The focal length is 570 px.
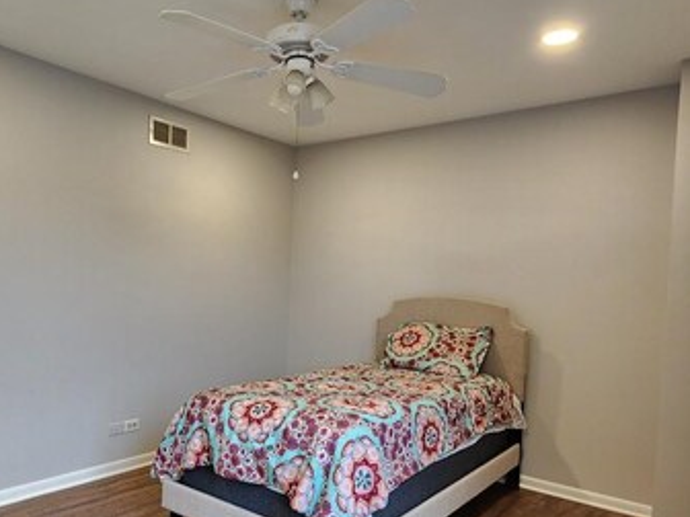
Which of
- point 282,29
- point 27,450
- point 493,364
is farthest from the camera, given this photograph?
point 493,364

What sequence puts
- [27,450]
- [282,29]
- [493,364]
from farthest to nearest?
1. [493,364]
2. [27,450]
3. [282,29]

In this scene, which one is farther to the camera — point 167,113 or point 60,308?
point 167,113

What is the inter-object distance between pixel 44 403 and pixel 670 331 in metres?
3.48

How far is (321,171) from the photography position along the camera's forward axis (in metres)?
4.89

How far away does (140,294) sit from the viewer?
3.73 meters

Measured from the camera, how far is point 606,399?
3570 mm

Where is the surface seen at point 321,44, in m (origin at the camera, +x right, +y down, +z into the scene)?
(-0.10, -0.80, 2.23)

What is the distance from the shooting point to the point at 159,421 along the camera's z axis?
382cm

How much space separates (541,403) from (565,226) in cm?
115

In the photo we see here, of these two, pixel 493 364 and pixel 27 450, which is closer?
pixel 27 450

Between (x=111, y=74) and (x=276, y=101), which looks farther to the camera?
(x=111, y=74)

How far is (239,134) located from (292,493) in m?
3.08

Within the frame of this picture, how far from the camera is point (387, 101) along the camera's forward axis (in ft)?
12.4

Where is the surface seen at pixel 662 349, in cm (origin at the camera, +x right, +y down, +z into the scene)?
(175, 53, 332)

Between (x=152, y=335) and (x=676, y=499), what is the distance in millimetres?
3220

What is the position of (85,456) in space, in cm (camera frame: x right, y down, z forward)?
(-165, 126, 334)

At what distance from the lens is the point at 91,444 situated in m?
3.38

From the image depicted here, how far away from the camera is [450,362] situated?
371 cm

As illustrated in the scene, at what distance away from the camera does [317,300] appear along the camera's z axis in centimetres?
483

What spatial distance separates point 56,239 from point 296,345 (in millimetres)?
2298

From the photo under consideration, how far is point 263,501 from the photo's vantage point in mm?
2262

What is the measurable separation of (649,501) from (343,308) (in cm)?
242
